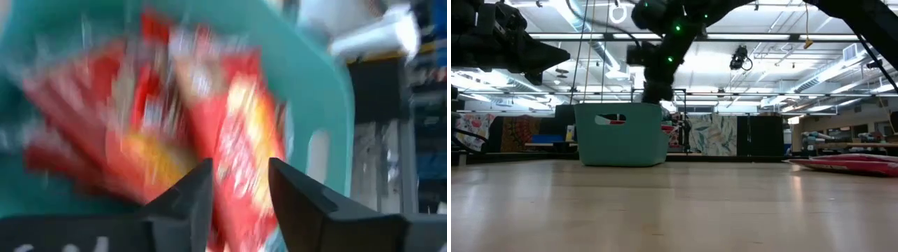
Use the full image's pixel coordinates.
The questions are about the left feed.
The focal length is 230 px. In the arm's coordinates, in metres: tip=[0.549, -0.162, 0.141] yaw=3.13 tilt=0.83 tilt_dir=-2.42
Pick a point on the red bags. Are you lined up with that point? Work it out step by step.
Red bags: at (230, 133)
Where the gripper would land if lowered vertically: (186, 164)
Gap right in the picture ≈ 0.026 m
Gap up in the picture ≈ 0.022 m
Picture right, in the arm's axes = (cos(yaw), sin(yaw)) = (cos(3.13), sin(3.13)) = (-1.000, 0.012)
Picture up, in the arm's axes = (-sin(yaw), cos(yaw)) = (-0.012, -1.000)
Move = gap right × picture right + gap up × picture up = 0.026 × (-1.000, 0.012) + 0.022 × (-0.012, -1.000) = (-0.026, -0.022) m
New position = tip + move = (0.549, -0.162) + (-0.026, -0.022) = (0.523, -0.184) m
Distance to move = √((-0.026)² + (-0.022)²) = 0.034 m
Lined up (within 0.02 m)? 0.034 ≥ 0.02, so no
